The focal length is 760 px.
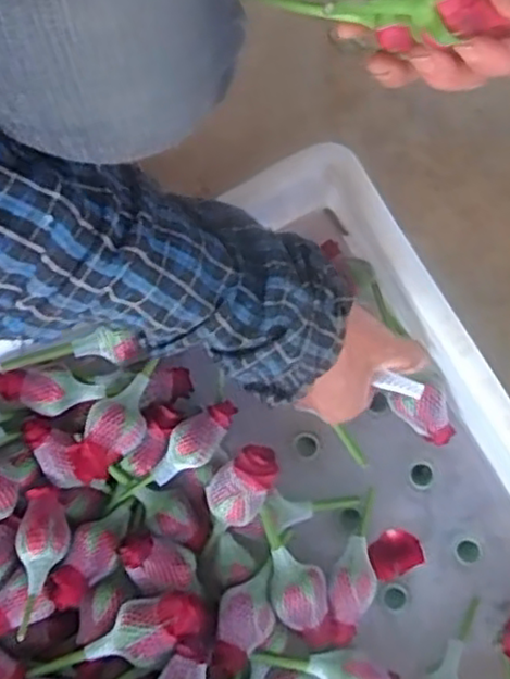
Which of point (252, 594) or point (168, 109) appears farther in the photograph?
point (252, 594)

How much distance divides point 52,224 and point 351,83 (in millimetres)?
409

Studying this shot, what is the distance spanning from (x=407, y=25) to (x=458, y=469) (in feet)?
1.02

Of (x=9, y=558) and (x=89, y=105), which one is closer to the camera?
(x=89, y=105)

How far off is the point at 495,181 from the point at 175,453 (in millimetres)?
357

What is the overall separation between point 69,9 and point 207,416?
0.31 metres

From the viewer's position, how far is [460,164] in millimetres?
632

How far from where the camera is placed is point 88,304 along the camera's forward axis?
0.34m

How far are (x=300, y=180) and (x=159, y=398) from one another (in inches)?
6.72

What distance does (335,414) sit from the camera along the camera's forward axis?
46.2 centimetres

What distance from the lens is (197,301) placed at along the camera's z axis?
369 millimetres

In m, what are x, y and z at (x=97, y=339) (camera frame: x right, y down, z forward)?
(-0.102, -0.001, 0.498)

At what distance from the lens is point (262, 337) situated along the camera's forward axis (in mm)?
395

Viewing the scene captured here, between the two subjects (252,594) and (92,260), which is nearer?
(92,260)

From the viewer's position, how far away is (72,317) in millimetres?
343

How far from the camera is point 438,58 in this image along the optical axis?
0.32 m

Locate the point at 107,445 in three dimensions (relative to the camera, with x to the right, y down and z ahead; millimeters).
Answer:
(-89, 64, 472)

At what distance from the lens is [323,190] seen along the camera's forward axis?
20.51 inches

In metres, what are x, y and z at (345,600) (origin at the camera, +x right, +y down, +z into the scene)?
(0.057, 0.163, 0.491)

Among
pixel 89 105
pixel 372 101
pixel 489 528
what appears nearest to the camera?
pixel 89 105

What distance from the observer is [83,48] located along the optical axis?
8.94 inches

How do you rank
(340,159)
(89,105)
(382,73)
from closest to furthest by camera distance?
(89,105) → (382,73) → (340,159)

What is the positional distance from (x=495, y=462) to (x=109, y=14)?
39.6 centimetres
